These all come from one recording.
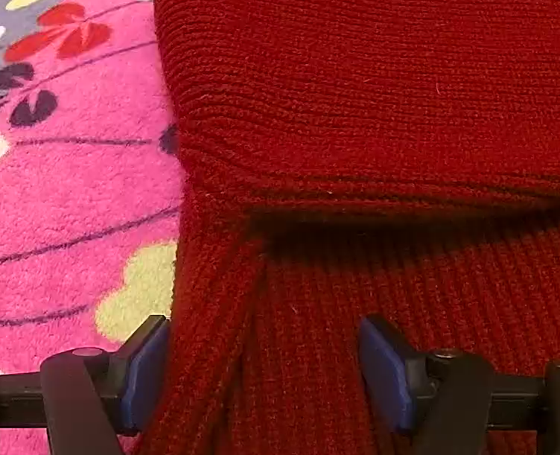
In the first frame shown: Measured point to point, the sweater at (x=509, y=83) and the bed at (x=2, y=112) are 237 millimetres apart.
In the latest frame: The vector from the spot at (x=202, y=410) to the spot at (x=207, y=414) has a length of 2 millimetres.
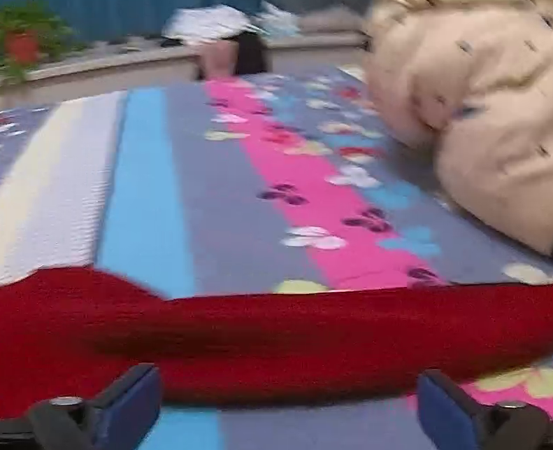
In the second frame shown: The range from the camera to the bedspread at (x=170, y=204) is 665 millimetres.
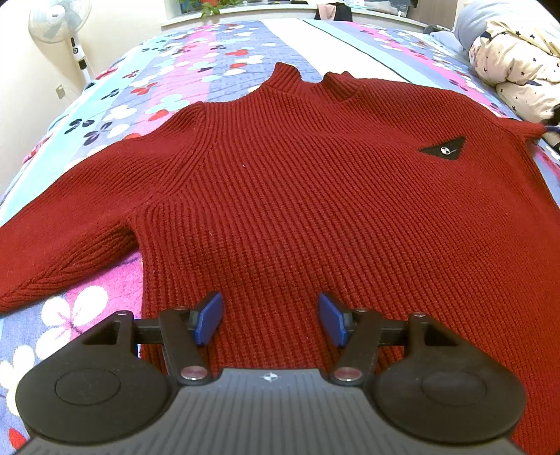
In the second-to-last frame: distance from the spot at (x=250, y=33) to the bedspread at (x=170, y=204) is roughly 1431 millimetres
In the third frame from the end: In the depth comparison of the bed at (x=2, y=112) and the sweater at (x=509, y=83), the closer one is the sweater.
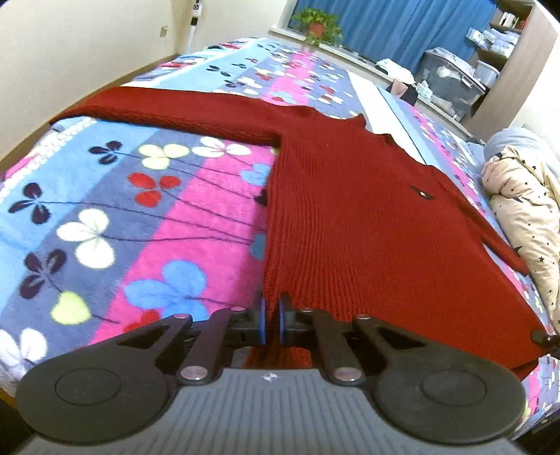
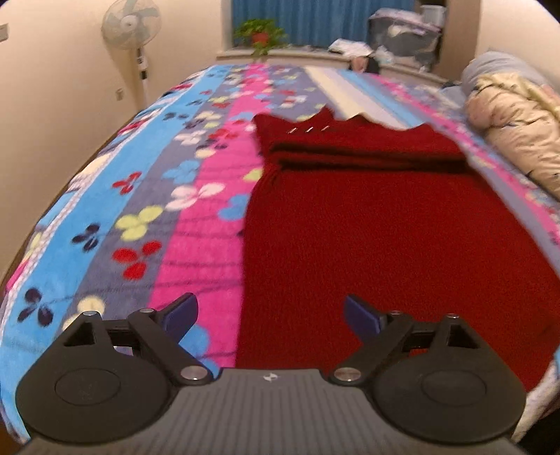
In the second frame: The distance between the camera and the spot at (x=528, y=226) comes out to 495 millimetres.
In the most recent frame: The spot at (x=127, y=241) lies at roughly 289 millimetres from the camera.
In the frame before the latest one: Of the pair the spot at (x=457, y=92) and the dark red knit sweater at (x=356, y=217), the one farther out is the spot at (x=457, y=92).
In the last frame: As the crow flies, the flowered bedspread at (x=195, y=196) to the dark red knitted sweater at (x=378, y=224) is 250 millimetres.
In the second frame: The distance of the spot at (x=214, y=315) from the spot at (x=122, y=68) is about 1709 millimetres.
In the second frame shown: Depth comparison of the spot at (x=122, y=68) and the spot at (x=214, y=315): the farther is the spot at (x=122, y=68).
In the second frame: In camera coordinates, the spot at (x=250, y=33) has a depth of 1910 millimetres.
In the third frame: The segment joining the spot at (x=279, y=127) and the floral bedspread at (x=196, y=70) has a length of 355 millimetres.
